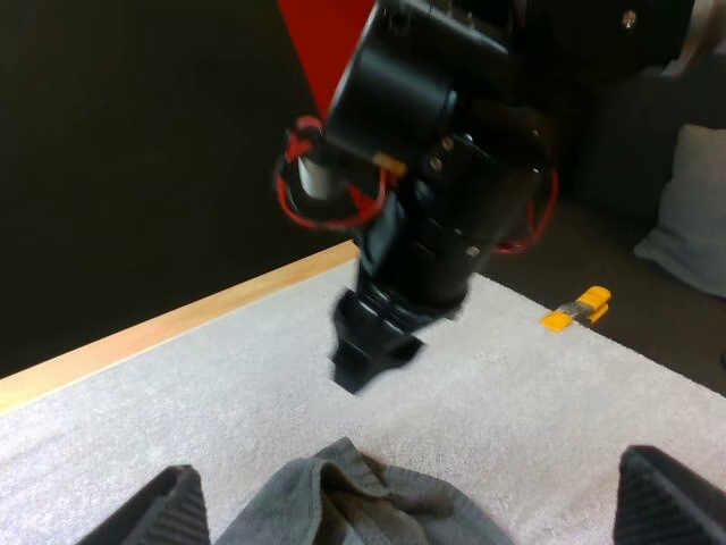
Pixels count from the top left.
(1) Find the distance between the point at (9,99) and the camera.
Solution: 62.1 centimeters
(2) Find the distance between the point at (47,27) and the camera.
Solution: 61.6 centimeters
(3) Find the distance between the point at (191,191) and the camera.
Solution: 78.1 centimeters
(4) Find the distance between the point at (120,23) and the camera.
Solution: 65.7 centimeters
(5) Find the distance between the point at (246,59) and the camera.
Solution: 75.2 centimeters
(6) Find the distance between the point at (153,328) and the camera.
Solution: 71.7 centimeters
